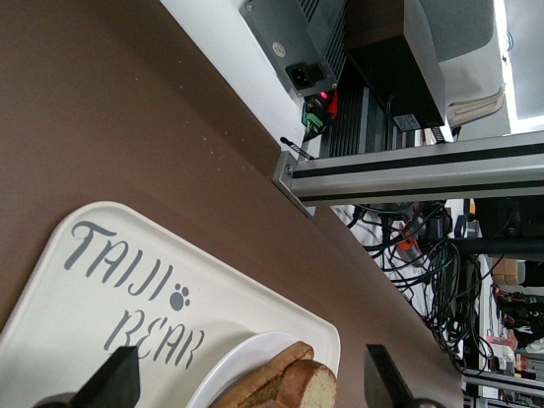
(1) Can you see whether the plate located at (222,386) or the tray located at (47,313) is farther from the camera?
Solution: the plate
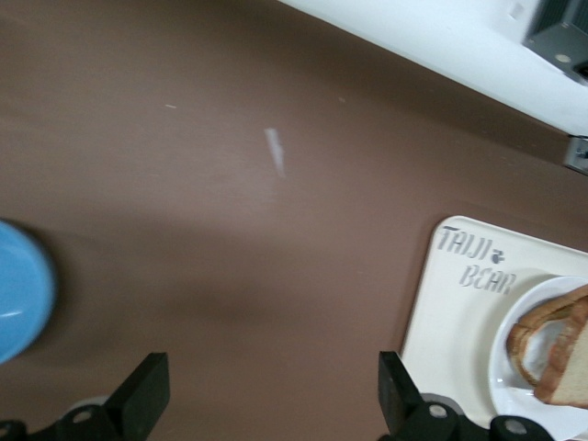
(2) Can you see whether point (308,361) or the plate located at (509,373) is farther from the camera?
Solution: the plate located at (509,373)
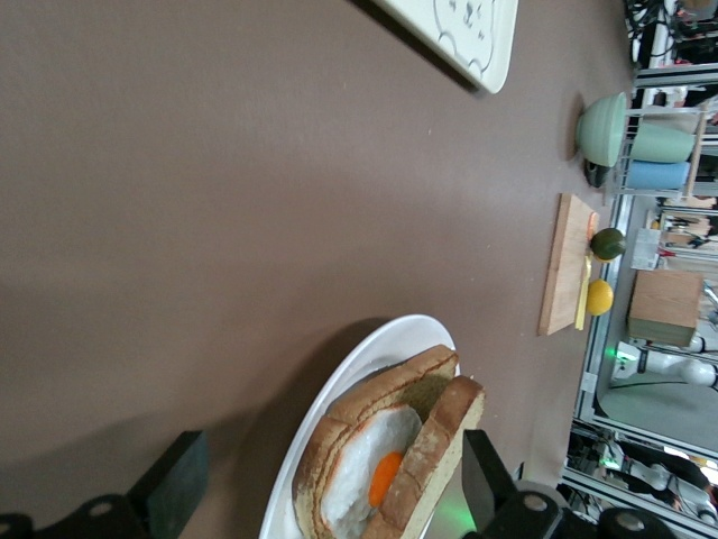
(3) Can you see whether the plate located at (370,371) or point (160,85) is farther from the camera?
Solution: the plate located at (370,371)
